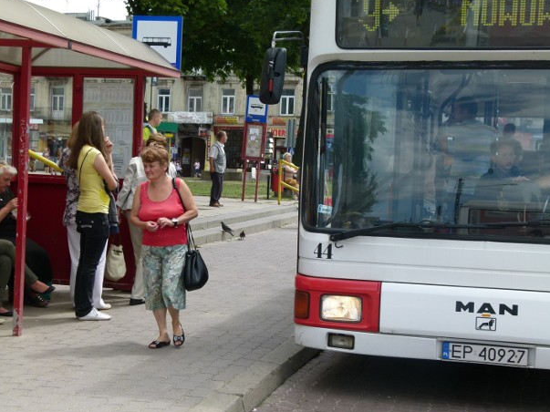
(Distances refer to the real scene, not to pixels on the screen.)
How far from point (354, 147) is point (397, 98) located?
41 centimetres

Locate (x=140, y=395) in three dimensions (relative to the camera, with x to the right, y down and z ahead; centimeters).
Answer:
(-81, 114, 588)

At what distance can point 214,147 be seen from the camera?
24.2 meters

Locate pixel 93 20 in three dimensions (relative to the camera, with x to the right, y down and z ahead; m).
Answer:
(-14.02, -14.34, 75.58)

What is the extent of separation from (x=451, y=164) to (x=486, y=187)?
259 millimetres

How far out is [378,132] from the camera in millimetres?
6265

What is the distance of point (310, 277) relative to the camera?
638 cm

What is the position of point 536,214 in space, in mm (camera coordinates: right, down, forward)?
(1608, 53, 6006)

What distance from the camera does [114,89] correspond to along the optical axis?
984cm

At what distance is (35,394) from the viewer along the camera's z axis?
5.82 metres

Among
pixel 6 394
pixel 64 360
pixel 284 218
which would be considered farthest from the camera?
pixel 284 218

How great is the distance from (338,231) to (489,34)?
1561 mm

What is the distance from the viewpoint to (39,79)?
9.84 metres

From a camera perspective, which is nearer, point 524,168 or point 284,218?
point 524,168

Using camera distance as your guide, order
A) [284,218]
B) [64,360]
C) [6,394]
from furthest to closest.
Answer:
1. [284,218]
2. [64,360]
3. [6,394]

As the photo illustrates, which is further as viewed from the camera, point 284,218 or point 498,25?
point 284,218

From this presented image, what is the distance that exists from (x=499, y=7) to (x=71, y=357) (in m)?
3.77

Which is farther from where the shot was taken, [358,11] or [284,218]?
[284,218]

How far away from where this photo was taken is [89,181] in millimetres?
8299

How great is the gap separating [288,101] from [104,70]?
188 ft

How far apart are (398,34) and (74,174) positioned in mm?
3566

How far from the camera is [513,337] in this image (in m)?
5.96

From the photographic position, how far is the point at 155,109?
1216 centimetres
